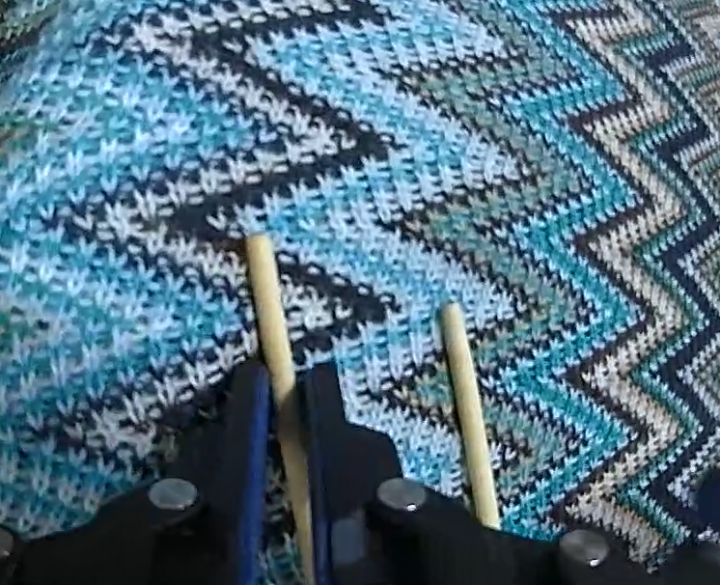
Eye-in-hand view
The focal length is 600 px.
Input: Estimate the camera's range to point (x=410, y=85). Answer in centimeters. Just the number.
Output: 14.8
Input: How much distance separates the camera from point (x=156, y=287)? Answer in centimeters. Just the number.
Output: 11.3
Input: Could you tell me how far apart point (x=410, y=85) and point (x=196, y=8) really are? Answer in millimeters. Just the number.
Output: 59
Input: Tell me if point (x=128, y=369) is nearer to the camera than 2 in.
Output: Nope
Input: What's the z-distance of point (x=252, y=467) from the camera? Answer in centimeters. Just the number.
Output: 8.8
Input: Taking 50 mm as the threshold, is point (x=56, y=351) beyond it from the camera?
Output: Yep
